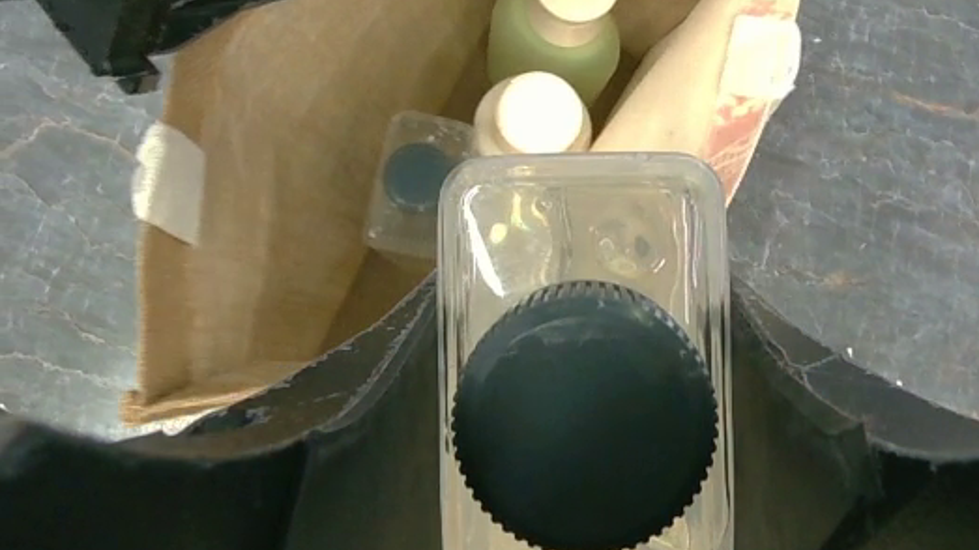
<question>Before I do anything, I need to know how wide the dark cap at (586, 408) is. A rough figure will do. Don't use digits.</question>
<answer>four centimetres</answer>
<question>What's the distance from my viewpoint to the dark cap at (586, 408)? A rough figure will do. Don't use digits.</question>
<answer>ten centimetres</answer>
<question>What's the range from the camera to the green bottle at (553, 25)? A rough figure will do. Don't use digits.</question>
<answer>forty centimetres</answer>
